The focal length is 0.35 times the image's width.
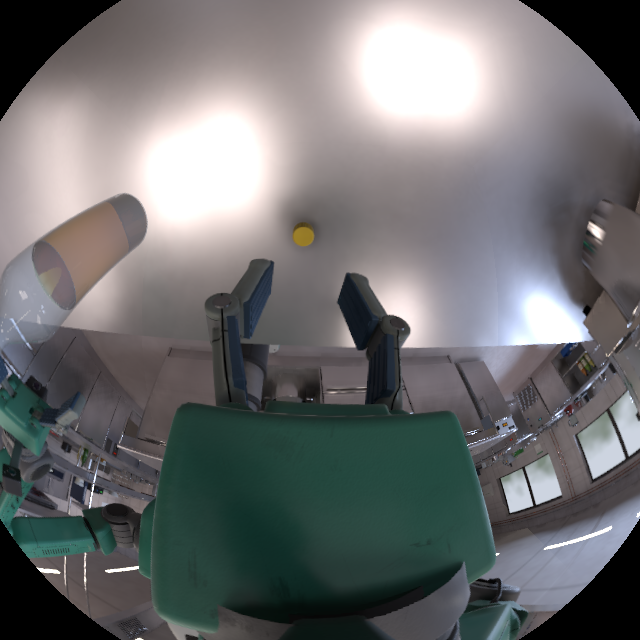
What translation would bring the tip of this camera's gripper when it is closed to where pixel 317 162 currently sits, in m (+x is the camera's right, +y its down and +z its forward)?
(0.005, -0.107, 0.022)

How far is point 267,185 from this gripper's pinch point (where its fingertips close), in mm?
104

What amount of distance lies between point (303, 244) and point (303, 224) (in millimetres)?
17

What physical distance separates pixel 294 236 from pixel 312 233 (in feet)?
0.049

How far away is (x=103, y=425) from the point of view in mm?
1433

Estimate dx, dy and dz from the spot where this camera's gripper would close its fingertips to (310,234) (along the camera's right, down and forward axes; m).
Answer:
(-0.001, -0.054, 0.050)

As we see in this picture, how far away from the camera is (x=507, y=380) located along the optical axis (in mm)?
2505

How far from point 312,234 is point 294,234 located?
15 mm

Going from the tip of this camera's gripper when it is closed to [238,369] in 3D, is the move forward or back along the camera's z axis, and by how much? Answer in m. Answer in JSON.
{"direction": "back", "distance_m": 0.060}

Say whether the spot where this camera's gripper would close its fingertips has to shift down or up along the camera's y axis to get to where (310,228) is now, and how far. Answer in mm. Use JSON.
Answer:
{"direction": "up", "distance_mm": 59}

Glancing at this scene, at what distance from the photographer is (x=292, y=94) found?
10.8 centimetres

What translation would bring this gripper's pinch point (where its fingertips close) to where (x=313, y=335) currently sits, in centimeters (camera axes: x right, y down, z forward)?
(-0.1, 3.4, 14.7)

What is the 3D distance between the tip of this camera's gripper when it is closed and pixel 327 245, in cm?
9.0

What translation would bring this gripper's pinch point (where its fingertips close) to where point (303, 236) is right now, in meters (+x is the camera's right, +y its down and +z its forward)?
(-0.007, -0.052, 0.051)

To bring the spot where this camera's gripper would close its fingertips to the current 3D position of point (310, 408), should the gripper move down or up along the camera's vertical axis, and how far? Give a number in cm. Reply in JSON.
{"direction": "down", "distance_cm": 3.7}

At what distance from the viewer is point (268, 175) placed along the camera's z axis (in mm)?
152

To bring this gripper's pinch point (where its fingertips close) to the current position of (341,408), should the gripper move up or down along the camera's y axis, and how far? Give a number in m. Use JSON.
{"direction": "down", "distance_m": 0.038}

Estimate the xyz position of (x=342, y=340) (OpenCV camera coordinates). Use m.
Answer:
(0.028, 0.026, 0.283)

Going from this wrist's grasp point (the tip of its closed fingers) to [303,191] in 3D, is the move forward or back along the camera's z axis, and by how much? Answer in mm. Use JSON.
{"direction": "forward", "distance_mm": 38}

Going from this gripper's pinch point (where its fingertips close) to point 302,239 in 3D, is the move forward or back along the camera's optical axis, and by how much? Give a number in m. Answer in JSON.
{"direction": "forward", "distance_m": 0.053}
